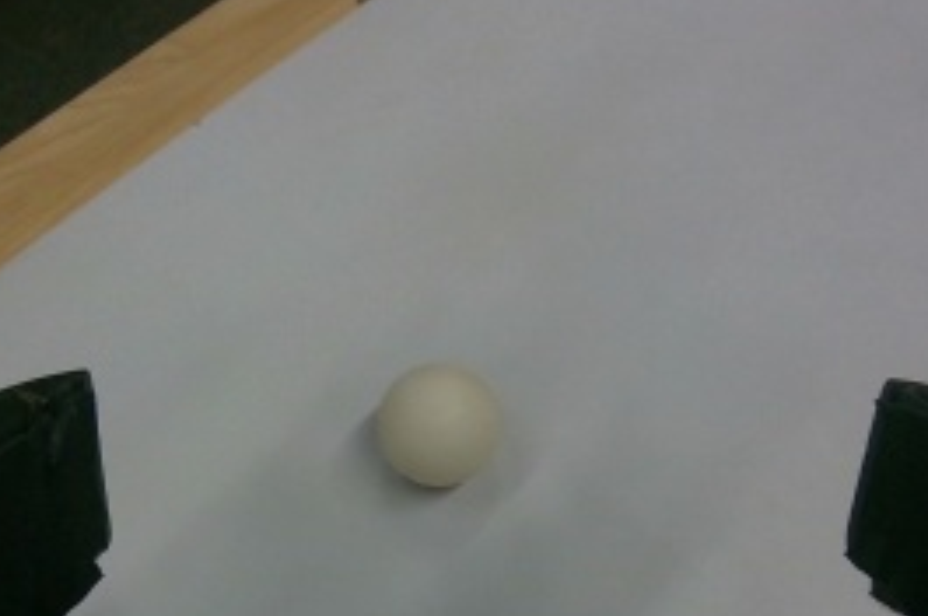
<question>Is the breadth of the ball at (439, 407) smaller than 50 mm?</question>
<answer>yes</answer>
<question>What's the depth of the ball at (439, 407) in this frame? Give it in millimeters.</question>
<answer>234</answer>
